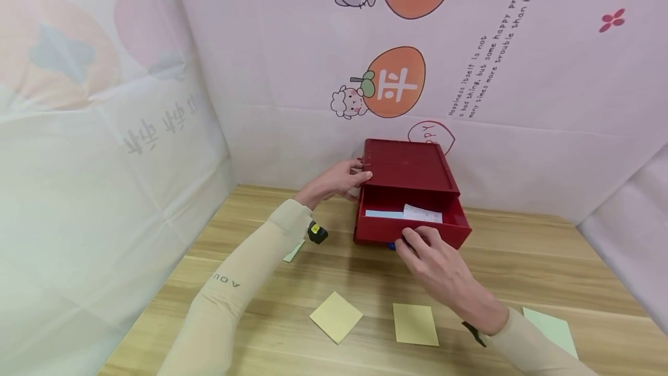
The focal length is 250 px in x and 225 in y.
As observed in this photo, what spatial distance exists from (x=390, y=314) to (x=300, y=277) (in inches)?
8.06

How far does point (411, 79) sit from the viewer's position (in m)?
0.514

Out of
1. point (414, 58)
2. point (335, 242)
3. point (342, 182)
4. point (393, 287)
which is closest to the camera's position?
point (342, 182)

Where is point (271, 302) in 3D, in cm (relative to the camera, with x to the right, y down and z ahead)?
(-11.5, 26.2, 50.6)

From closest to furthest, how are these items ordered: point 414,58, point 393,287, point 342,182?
1. point 342,182
2. point 414,58
3. point 393,287

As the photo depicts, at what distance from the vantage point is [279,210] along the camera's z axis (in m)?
0.403

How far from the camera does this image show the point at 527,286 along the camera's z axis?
53.6 cm

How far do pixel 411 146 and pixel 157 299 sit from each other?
676 mm

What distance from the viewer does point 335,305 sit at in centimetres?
50.3

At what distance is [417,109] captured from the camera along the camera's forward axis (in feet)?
1.841

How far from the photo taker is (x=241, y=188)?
0.798 metres

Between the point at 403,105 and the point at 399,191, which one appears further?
the point at 403,105

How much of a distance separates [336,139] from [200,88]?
34.5 centimetres

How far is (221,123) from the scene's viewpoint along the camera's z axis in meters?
0.652

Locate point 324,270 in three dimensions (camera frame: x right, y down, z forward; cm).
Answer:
(-0.8, 21.4, 57.3)

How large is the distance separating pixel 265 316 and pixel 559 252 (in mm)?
710

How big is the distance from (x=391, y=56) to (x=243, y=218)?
56.4 centimetres

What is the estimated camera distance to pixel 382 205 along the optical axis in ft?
1.670

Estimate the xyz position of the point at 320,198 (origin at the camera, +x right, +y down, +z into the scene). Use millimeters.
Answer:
(-13, 21, 428)

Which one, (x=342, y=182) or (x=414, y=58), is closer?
(x=342, y=182)

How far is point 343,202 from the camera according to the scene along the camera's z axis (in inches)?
30.32

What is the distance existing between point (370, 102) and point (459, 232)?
0.352 m

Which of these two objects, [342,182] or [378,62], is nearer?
[342,182]
